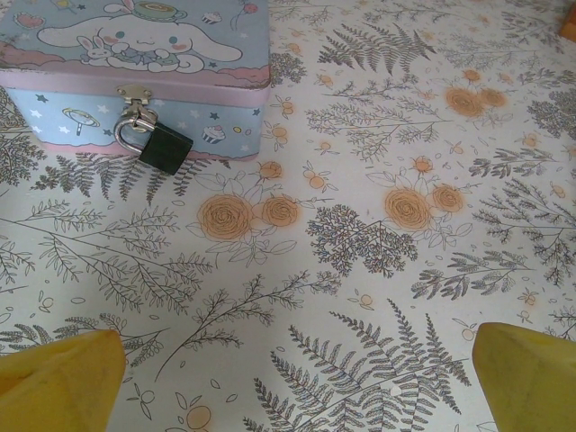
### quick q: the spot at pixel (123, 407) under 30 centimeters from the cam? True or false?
True.

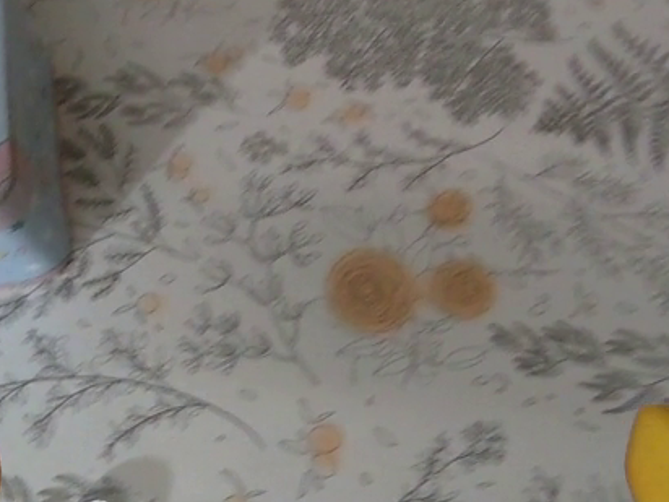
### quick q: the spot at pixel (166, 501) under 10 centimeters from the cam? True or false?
False.

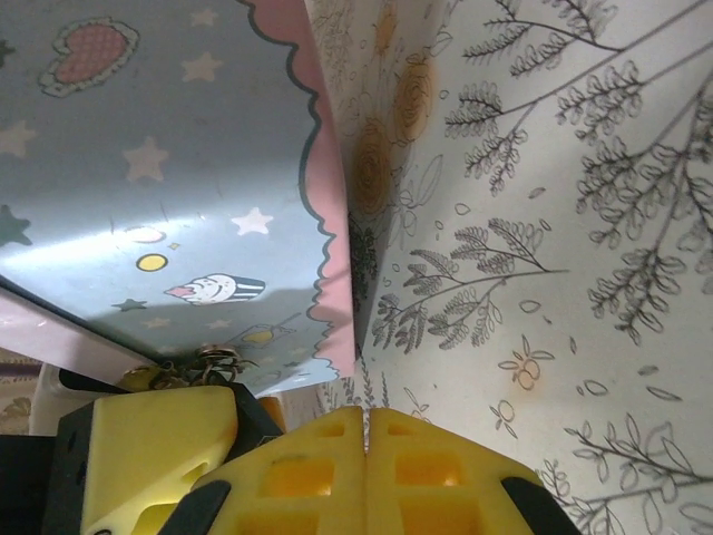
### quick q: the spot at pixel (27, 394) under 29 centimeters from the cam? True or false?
False.

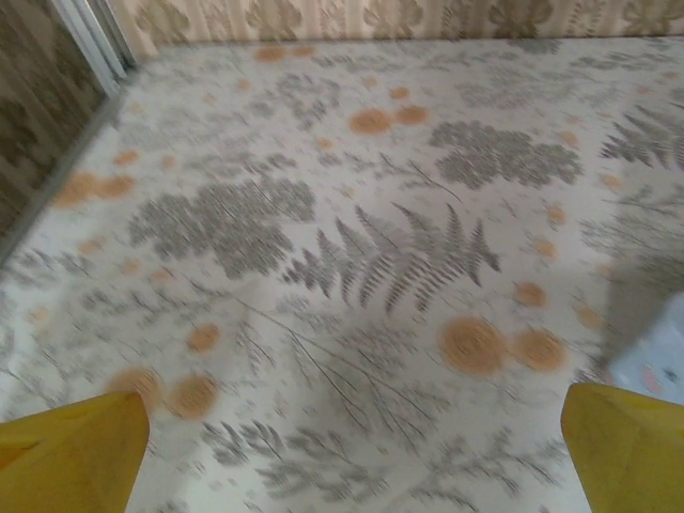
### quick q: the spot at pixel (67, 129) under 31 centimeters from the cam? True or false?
False.

